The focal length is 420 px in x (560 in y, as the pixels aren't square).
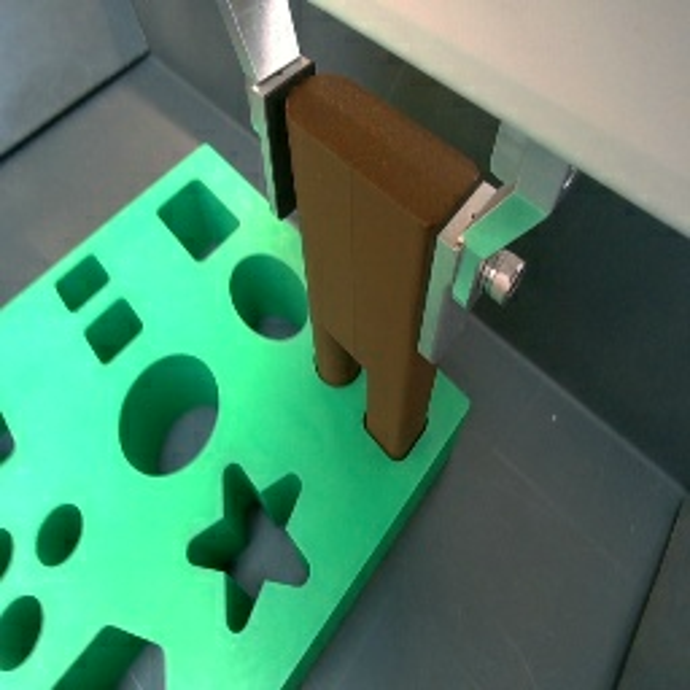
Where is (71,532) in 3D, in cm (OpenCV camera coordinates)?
(-13.5, 7.2, 21.2)

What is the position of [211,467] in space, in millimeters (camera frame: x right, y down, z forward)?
(-63, 46, 209)

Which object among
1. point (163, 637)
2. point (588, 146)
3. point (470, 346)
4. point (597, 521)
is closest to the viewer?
point (588, 146)

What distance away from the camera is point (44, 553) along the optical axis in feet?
0.65

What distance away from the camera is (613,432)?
10.05 inches

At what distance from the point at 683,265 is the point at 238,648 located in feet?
0.79

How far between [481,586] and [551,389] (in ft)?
0.35

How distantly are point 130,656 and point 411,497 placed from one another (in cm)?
15.1

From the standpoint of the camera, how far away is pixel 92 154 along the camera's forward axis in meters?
0.38

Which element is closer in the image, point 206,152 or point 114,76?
point 206,152

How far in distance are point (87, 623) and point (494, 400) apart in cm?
23.9

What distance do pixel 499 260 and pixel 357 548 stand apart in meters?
0.12

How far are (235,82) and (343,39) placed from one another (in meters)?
0.14

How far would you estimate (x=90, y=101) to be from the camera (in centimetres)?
41.1

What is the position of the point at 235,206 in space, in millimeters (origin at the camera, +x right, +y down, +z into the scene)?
(-68, -70, 281)

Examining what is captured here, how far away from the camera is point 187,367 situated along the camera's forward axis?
24.6 cm

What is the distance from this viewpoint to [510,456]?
0.26 m

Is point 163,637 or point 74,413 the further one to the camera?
point 74,413

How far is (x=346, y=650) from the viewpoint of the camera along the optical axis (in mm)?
219

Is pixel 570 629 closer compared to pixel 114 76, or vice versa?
pixel 570 629

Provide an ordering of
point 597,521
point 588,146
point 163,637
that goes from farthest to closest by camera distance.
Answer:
1. point 597,521
2. point 163,637
3. point 588,146

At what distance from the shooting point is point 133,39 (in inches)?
16.91

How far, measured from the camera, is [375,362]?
163mm
